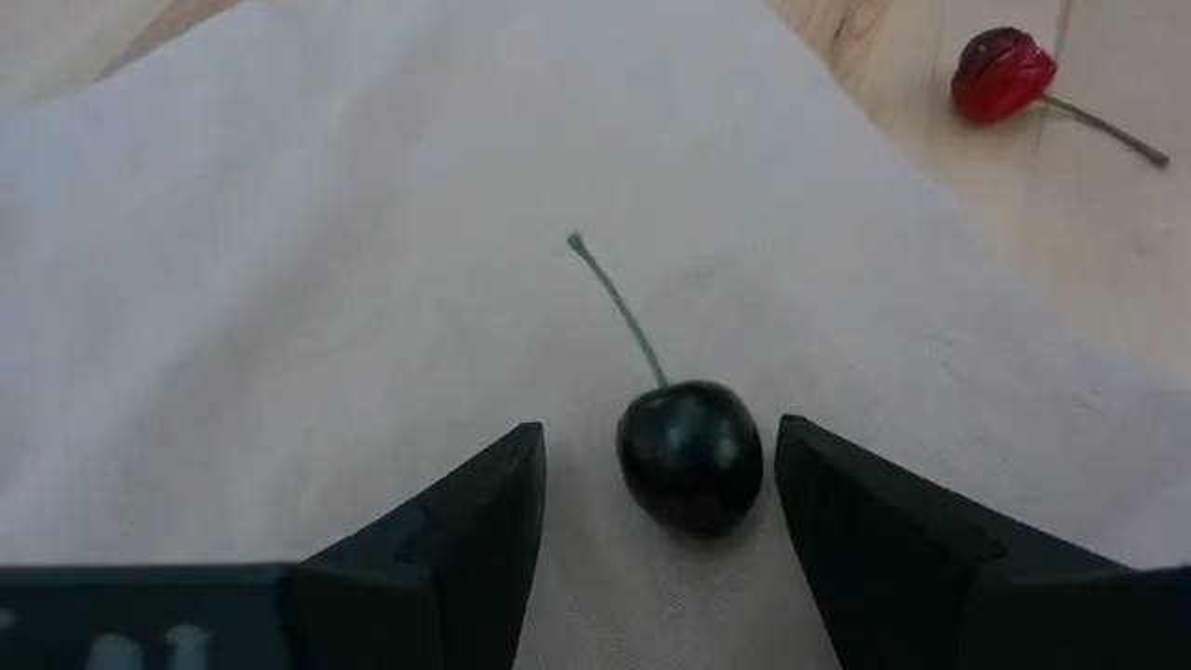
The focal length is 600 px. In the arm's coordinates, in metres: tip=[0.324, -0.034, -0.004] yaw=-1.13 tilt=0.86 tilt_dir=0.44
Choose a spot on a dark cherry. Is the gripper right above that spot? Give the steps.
Dark cherry: pixel (689, 453)
Going straight down, the gripper lands at: (657, 445)
Error right in the image: about 0.005 m
Error up in the image: about -0.004 m
Image right, in the arm's axes = (cos(yaw), sin(yaw)) = (cos(-1.13), sin(-1.13)) = (0.427, -0.904)
Image up, in the arm's axes = (-sin(yaw), cos(yaw)) = (0.904, 0.427)
Move = error right * image right + error up * image up = 0.005 * (0.427, -0.904) + (-0.004) * (0.904, 0.427) = (-0.001, -0.006) m
Goal = tip + move = (0.324, -0.034) + (-0.001, -0.006) = (0.323, -0.040) m
Length of the move = sqrt((-0.001)^2 + (-0.006)^2) = 0.006 m
Lined up (within 0.02 m)? 0.006 < 0.02, so yes
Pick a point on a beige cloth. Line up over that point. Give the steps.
Beige cloth: pixel (373, 280)
Going straight down, the gripper lands at: (657, 445)
Error right in the image: about -0.061 m
Error up in the image: about 0.041 m
Image right, in the arm's axes = (cos(yaw), sin(yaw)) = (cos(-1.13), sin(-1.13)) = (0.427, -0.904)
Image up, in the arm's axes = (-sin(yaw), cos(yaw)) = (0.904, 0.427)
Move = error right * image right + error up * image up = -0.061 * (0.427, -0.904) + 0.041 * (0.904, 0.427) = (0.011, 0.073) m
Goal = tip + move = (0.324, -0.034) + (0.011, 0.073) = (0.335, 0.039) m
Length of the move = sqrt(0.011^2 + 0.073^2) = 0.074 m
Lined up already (within 0.02 m)? 0.074 >= 0.02, so no
